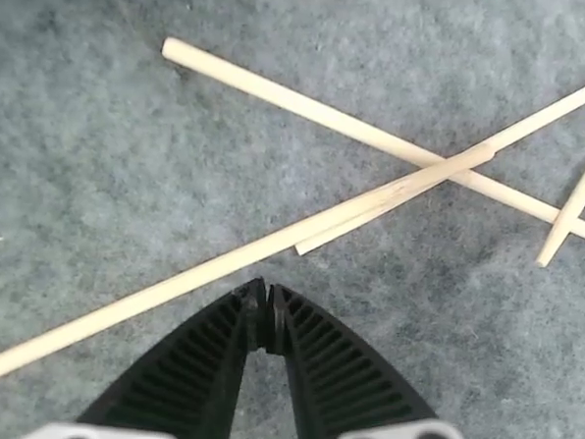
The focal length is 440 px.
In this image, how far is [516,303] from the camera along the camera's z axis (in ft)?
0.536

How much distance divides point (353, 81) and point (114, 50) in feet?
0.242

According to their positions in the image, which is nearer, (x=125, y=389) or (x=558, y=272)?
(x=125, y=389)

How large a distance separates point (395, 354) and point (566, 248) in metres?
0.079

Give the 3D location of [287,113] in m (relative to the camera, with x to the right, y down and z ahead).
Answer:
(-0.002, -0.034, 0.142)

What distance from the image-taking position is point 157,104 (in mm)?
132

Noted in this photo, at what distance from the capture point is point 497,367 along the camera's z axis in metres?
0.162

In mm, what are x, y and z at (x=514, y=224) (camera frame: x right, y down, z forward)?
(82, 2, 162)

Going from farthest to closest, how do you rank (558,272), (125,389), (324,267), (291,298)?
(558,272) → (324,267) → (291,298) → (125,389)

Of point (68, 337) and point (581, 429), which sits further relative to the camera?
point (581, 429)

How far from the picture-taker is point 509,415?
0.541ft

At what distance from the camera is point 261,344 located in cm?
12.1

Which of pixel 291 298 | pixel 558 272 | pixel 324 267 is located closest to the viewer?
pixel 291 298

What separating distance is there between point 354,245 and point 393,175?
0.090 feet

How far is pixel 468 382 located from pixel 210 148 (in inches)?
4.84

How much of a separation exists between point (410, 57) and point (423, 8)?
17 millimetres

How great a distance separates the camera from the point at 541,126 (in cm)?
16.3

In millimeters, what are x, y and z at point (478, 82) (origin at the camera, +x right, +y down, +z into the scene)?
(67, -49, 158)

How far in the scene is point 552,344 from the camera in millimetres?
168

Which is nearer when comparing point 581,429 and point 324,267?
point 324,267

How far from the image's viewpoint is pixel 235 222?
5.47 inches

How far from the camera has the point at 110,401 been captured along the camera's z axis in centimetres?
8.2
